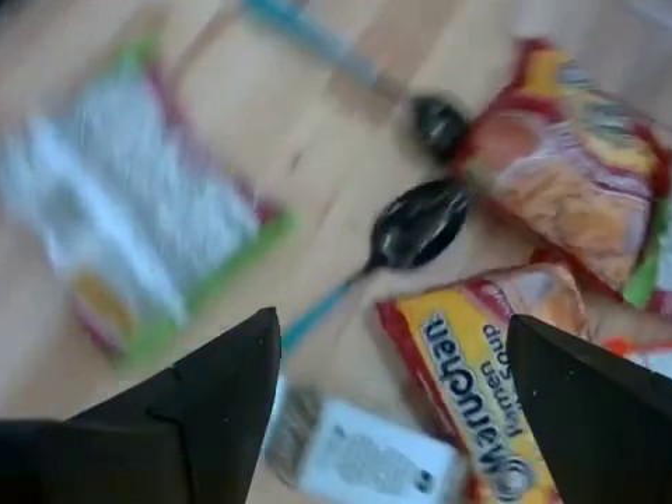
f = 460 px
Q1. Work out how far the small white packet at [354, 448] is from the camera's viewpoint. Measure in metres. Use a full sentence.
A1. From the lens, the small white packet at [354, 448] is about 0.201 m away.

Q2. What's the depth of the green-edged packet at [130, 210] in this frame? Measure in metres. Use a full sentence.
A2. The green-edged packet at [130, 210] lies at roughly 0.220 m from the camera.

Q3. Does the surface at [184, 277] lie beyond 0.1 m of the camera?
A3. yes

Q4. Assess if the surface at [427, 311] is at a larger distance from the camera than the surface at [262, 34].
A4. no

